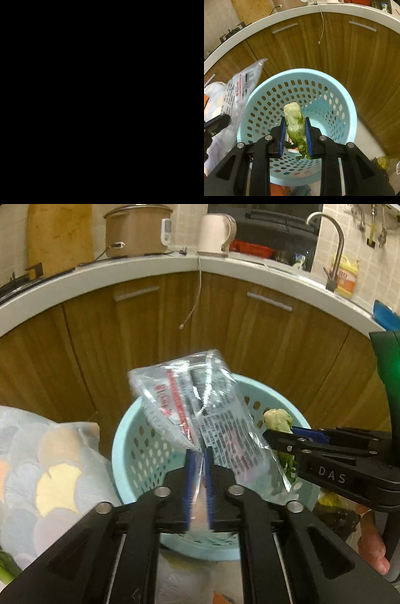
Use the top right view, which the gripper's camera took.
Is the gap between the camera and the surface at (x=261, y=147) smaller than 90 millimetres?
Yes.
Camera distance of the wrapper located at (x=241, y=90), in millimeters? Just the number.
120
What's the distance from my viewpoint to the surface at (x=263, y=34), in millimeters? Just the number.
338
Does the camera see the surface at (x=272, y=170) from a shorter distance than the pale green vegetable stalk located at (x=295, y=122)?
No.
